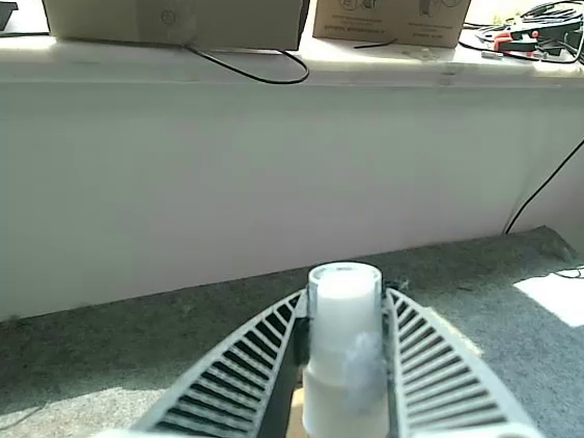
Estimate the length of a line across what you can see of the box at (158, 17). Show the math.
Actual size: about 17.9 cm
Endpoints: (47, 17), (304, 17)
Size in pixels = 304 - 47 = 257 px
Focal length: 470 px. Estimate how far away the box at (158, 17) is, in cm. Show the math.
Distance = focal length * actual size / size in pixels = 470 * 17.9 / 257 = 32.7 cm
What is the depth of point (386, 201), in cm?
59.2
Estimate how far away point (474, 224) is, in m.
0.696
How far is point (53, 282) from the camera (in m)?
0.457
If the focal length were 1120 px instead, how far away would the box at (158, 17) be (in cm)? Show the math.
Distance = focal length * actual size / size in pixels = 1120 * 17.9 / 257 = 78.0 cm
